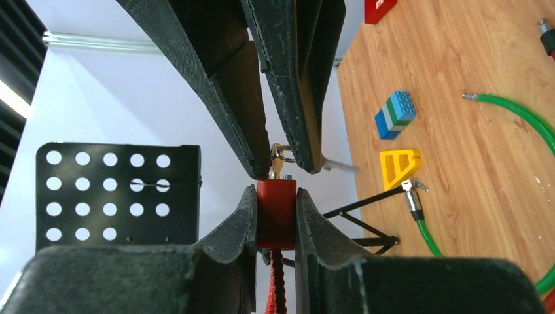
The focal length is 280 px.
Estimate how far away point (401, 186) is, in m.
0.586
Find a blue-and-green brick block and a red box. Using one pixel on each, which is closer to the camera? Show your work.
Blue-and-green brick block: pixel (396, 114), depth ≈ 59.1 cm
Red box: pixel (374, 16), depth ≈ 71.0 cm
Depths: 59.1 < 71.0
Answer: blue-and-green brick block
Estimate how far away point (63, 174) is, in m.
0.461
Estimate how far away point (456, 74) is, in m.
0.474
